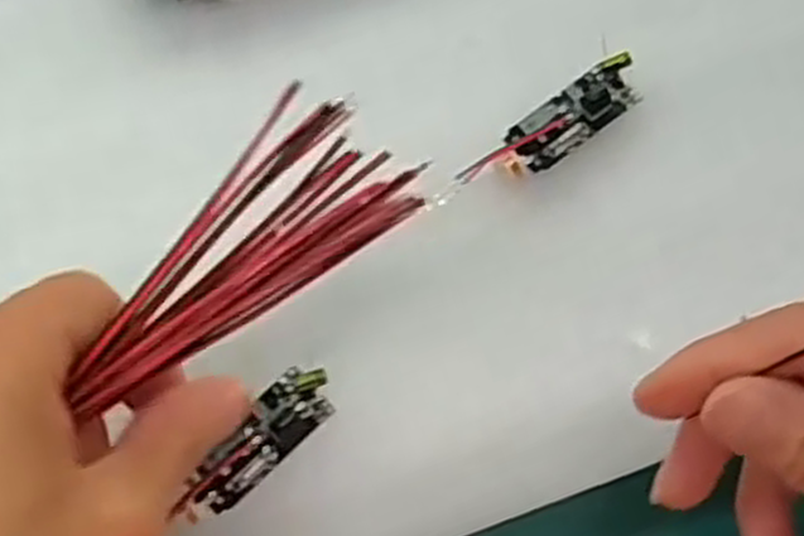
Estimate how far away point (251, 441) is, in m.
0.239
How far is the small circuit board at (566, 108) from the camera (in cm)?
26.7
